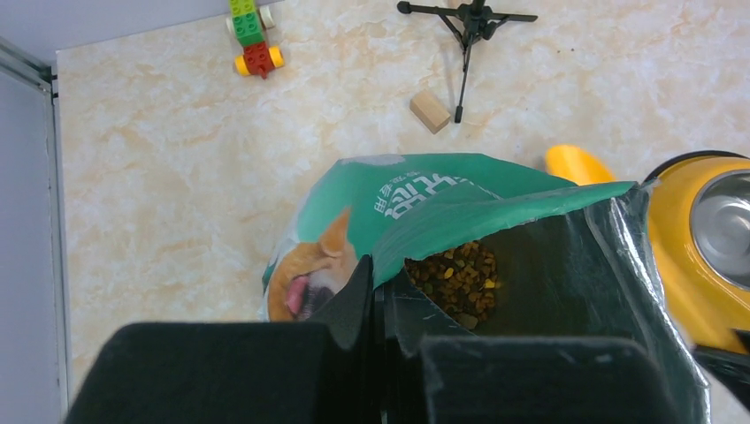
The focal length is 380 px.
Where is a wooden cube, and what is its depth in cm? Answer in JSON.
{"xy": [425, 106], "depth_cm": 48.5}
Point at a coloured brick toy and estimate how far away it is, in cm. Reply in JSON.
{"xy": [251, 19], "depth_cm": 49.5}
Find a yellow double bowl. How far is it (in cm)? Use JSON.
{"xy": [699, 209], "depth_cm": 45.0}
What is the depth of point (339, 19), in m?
0.543
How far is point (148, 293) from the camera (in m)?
0.482
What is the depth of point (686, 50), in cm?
51.0
